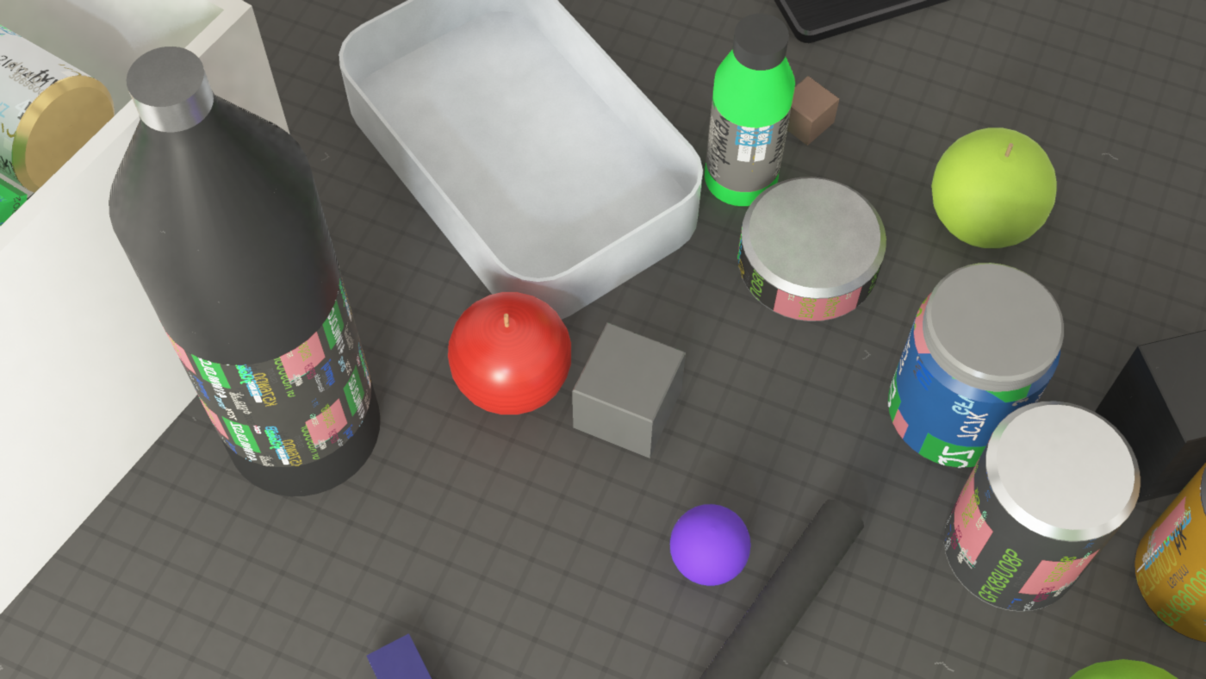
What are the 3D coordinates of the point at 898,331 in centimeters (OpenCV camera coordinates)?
(17.5, -0.5, 88.3)

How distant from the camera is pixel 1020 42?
0.99 metres

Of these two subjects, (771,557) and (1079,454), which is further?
(771,557)

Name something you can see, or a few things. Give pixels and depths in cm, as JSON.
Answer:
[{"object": "bottle", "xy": [749, 112], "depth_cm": 84.5}]

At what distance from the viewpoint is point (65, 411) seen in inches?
29.69

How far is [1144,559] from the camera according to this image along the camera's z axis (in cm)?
79.2

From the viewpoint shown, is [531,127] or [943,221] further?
[531,127]

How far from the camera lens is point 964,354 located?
2.477ft

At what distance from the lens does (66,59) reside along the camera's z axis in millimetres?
887

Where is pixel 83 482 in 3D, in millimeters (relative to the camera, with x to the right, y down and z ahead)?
(-279, 77, 803)

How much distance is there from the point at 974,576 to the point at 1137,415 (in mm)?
127

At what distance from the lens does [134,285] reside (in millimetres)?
751

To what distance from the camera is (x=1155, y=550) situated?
776 mm

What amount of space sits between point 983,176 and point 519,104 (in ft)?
0.97

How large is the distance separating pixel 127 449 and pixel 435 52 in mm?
332

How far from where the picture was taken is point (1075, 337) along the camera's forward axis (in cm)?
88.2

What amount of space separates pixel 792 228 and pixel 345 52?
29.8cm

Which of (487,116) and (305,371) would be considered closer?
(305,371)
